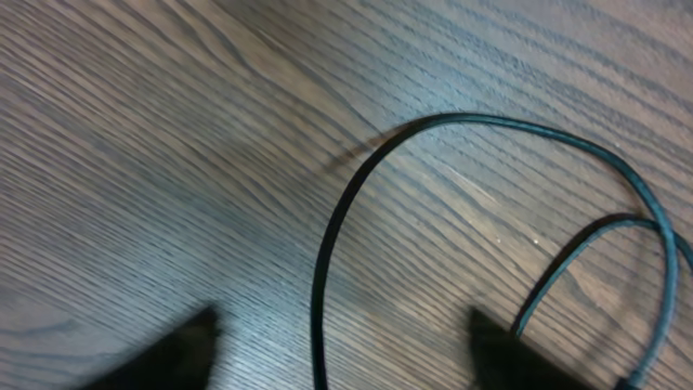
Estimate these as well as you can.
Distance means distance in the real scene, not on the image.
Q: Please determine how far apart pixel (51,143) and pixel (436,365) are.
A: 8.4 in
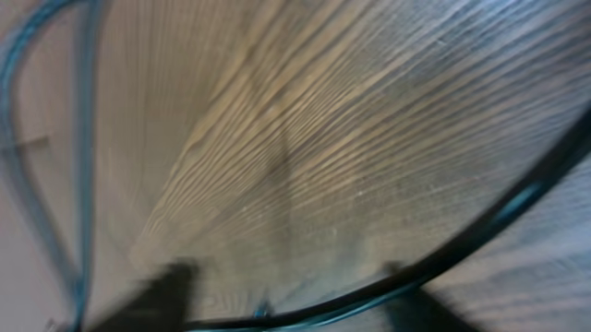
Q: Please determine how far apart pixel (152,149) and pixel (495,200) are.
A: 13.2 in
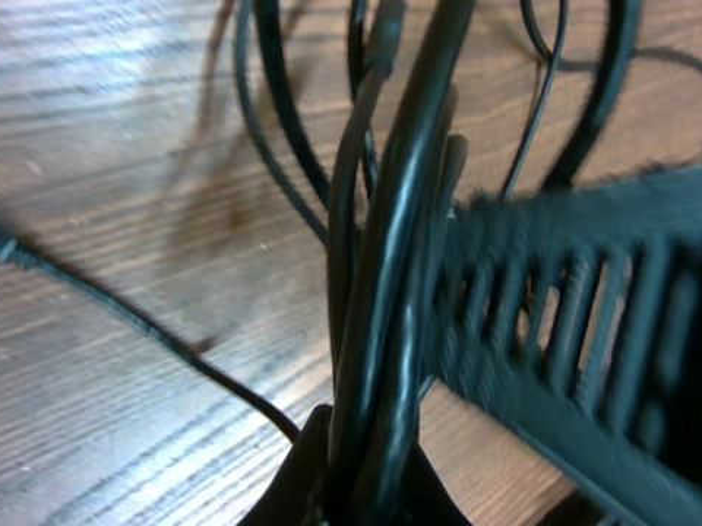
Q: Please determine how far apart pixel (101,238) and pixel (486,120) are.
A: 7.1 in
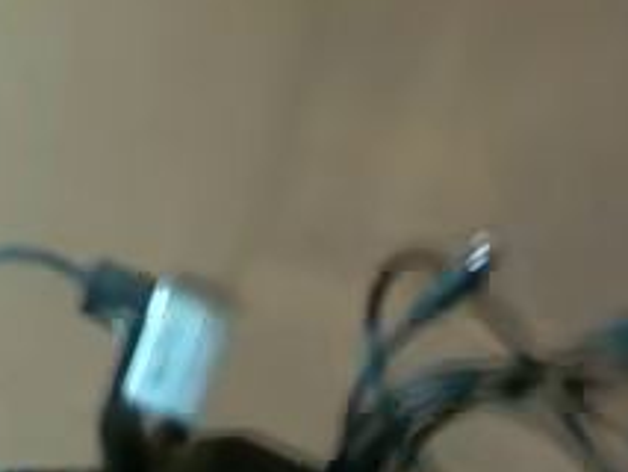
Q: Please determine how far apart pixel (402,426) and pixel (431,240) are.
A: 13.0 in
